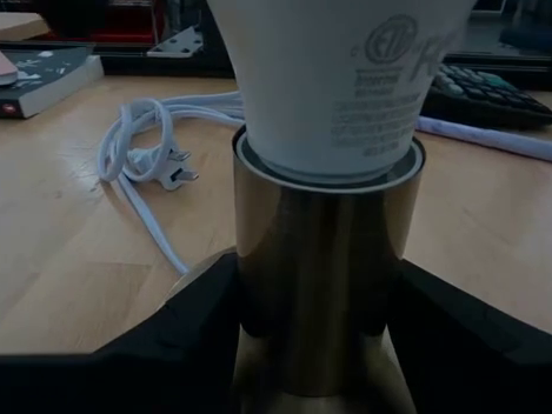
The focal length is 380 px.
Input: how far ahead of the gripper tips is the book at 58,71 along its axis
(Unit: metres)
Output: I'd say 0.267m.
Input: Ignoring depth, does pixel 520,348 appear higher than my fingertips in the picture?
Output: No.
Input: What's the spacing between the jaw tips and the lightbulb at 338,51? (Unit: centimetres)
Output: It measures 6.9cm.
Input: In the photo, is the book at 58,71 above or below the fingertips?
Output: The book at 58,71 appears above the fingertips in the photo.
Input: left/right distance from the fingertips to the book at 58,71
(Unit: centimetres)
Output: Estimate: 21.0cm left.
